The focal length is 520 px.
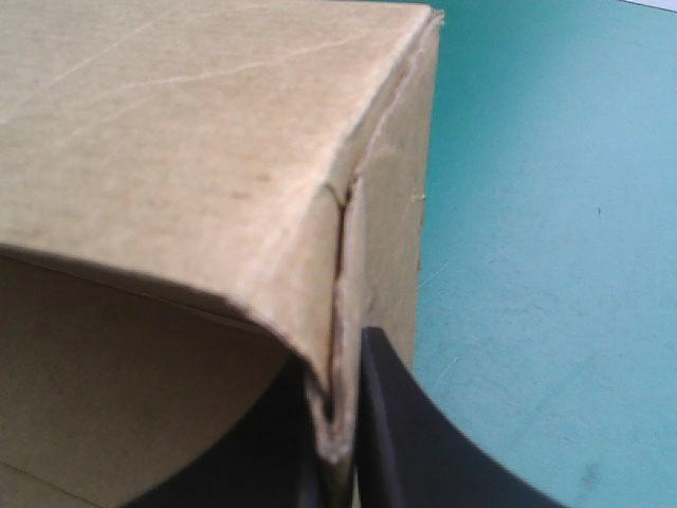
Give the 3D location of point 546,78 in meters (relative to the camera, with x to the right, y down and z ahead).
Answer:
(0.139, -0.100, 0.350)

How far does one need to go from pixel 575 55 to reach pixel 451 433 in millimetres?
351

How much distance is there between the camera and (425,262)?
27.9 centimetres

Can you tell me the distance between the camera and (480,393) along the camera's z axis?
9.35 inches

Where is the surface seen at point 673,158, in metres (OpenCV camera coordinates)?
(0.193, -0.041, 0.303)

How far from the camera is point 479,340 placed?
25.2cm

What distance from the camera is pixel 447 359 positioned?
24.7 centimetres

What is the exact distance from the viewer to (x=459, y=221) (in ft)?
0.96

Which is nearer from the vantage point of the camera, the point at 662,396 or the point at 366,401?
the point at 366,401

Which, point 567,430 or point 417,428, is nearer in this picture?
point 417,428

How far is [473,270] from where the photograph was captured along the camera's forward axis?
274 millimetres

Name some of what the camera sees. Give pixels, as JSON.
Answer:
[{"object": "corner wall", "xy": [191, 139]}]

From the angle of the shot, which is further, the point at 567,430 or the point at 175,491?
the point at 567,430

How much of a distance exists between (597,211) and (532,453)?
0.14 metres

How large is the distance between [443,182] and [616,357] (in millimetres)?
127

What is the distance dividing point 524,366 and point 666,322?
0.07 m

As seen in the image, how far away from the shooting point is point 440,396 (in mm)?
238

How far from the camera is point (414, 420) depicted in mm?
81
